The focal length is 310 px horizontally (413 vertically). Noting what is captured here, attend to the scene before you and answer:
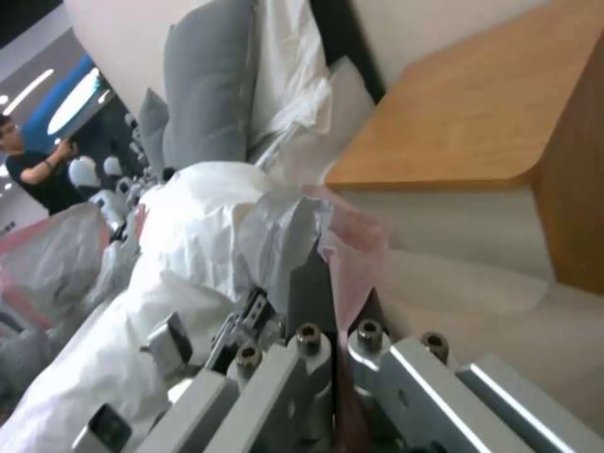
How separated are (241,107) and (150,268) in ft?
1.138

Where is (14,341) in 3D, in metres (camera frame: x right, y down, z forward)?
(-0.583, 0.174, 0.614)

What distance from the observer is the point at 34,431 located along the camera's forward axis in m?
0.497

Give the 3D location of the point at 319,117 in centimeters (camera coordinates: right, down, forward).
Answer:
(3.8, -18.8, 70.4)

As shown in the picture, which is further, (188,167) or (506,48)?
(188,167)

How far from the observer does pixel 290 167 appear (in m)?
0.690

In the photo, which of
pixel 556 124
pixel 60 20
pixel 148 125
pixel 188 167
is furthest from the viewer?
pixel 60 20

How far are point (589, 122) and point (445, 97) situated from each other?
19.6cm

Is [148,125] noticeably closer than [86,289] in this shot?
No

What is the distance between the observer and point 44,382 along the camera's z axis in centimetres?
55.4

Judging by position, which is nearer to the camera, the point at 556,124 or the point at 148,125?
the point at 556,124

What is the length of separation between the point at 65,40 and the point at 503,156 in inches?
225.04

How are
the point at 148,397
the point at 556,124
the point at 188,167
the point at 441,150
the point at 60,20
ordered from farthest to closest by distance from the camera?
the point at 60,20 → the point at 188,167 → the point at 148,397 → the point at 441,150 → the point at 556,124

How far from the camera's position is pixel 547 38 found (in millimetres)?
430

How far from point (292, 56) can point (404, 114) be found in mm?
309

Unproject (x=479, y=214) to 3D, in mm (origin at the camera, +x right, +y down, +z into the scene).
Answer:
(234, -13, 402)

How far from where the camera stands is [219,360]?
0.924 ft

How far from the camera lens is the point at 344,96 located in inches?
30.00

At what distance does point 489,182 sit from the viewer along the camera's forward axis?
1.112ft

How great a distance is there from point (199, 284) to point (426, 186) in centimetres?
38.3

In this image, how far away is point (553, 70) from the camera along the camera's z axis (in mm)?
380

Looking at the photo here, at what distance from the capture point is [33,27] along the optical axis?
13.129ft

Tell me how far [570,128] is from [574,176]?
0.146ft
